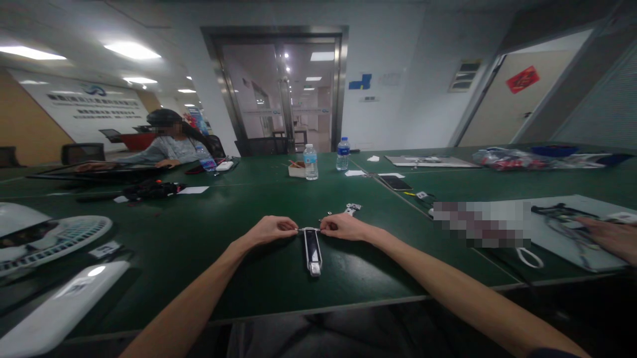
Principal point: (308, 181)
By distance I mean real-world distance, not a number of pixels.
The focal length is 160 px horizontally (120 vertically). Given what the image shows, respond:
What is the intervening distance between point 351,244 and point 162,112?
1718 mm

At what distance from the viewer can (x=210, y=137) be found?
5.585 feet

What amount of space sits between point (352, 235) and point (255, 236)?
20.5 cm

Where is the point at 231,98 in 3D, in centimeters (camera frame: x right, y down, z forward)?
(-121.7, -173.5, 248.1)

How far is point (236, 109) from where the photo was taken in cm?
263.9

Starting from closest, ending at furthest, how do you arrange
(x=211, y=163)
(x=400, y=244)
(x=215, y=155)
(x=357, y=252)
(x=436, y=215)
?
(x=400, y=244) → (x=357, y=252) → (x=436, y=215) → (x=211, y=163) → (x=215, y=155)

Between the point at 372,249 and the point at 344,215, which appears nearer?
the point at 372,249

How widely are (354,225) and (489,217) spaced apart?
34.8 centimetres

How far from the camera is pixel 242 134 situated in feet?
8.843

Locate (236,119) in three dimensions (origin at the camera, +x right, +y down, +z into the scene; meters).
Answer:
(-1.222, -1.397, 2.667)

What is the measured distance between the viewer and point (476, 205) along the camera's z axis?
0.412 m

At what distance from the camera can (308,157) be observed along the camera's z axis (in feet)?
2.312

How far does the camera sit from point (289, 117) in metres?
2.689

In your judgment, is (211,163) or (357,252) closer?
(357,252)

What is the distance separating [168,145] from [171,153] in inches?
3.69

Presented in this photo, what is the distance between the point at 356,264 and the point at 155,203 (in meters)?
0.794

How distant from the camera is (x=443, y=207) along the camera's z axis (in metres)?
0.462

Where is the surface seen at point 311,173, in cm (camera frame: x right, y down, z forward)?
(1.4, -5.2, 76.5)

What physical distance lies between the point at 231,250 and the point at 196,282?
72 mm

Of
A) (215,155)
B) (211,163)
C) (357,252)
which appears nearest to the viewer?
(357,252)

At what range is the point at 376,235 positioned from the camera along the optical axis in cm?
32.5

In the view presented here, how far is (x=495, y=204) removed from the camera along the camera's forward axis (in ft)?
1.280
